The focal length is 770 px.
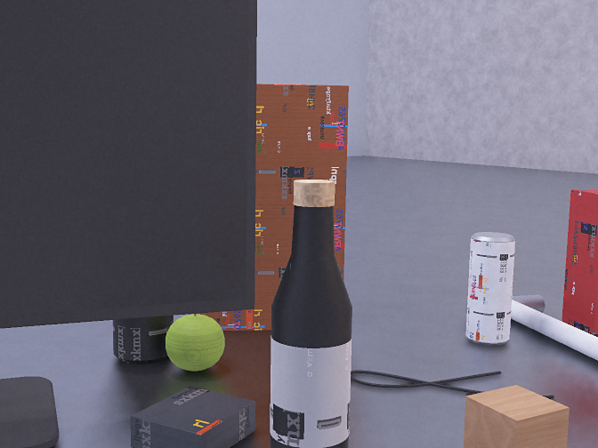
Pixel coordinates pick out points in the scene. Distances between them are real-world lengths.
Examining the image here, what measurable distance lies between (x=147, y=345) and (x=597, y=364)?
509 millimetres

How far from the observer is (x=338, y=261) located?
985mm

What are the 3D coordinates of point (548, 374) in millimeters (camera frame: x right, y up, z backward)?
(273, -165, -838)

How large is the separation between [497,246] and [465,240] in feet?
2.652

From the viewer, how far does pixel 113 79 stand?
2.231ft

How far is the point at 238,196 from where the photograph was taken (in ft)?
2.414

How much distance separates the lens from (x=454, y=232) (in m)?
1.827

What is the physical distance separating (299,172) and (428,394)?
33.0 centimetres

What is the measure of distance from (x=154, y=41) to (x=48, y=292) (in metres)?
0.245

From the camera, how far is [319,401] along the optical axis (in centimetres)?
54.9

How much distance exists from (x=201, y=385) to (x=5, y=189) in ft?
0.915

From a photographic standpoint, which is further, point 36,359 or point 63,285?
point 36,359

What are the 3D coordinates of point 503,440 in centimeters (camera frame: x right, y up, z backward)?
(15.5, -16.5, -58.3)

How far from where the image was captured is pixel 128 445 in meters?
0.644

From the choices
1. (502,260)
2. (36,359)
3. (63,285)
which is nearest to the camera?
(63,285)

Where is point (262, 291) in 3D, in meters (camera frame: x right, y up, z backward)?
(-0.047, -0.086, -0.979)

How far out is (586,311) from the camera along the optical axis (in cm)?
100.4

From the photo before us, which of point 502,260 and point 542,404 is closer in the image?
point 542,404

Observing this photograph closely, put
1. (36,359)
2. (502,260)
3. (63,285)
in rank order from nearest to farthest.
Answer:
(63,285) → (36,359) → (502,260)

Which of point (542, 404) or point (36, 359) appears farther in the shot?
point (36, 359)

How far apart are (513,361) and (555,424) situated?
0.294 meters

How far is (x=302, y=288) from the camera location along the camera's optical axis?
0.544 meters

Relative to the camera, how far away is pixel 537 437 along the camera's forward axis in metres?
0.583
